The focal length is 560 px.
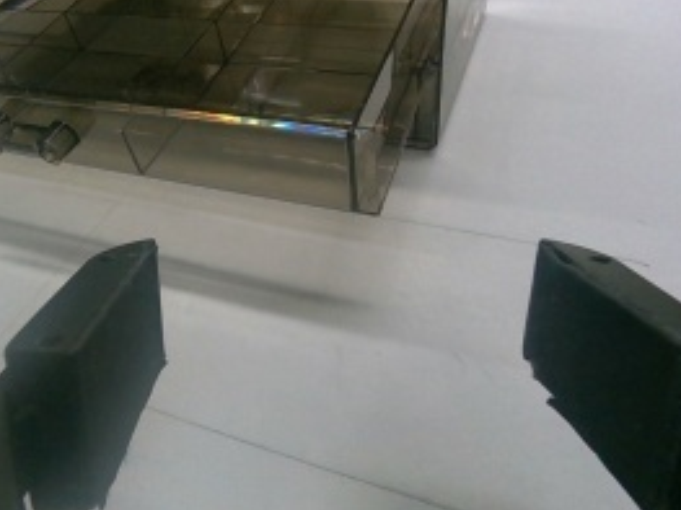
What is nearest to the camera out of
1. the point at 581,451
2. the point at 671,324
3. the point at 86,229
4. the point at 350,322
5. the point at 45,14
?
the point at 671,324

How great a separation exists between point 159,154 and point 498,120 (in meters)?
0.144

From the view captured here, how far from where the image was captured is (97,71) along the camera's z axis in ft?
0.817

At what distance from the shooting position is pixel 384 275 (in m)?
0.186

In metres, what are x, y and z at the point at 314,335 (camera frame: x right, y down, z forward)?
(-0.008, 0.024, 0.171)

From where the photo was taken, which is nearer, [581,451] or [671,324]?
[671,324]

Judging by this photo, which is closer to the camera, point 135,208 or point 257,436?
point 257,436

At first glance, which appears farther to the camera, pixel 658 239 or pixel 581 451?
pixel 658 239

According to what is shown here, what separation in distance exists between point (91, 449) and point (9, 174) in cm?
21.3

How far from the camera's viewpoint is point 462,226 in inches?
7.85

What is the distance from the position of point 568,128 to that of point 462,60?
54 mm

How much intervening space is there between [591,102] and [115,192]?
0.666 feet

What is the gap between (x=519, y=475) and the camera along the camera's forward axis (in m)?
0.140

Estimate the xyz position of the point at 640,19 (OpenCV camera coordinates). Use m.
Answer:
(0.150, -0.119, 0.292)

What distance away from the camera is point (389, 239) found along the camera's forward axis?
0.197 meters

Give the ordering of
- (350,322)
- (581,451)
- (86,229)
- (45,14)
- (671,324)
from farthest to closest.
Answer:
(45,14)
(86,229)
(350,322)
(581,451)
(671,324)

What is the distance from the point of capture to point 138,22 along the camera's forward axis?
22.5cm

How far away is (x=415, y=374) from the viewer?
0.160 m

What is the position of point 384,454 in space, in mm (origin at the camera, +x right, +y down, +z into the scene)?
(11, 50, 144)

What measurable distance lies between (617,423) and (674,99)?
0.209 m

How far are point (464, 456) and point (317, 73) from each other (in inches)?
5.88

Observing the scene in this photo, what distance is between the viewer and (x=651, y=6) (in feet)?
0.989

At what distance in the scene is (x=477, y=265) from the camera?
0.187m
